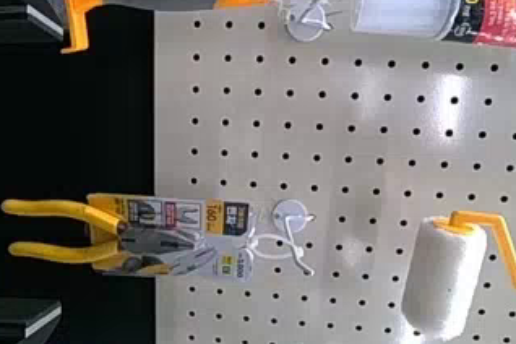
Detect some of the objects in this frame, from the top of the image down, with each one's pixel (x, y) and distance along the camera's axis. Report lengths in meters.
white pegboard hook: [292, 216], 0.339 m
yellow handled pliers: [114, 224], 0.280 m
white paint roller: [443, 275], 0.237 m

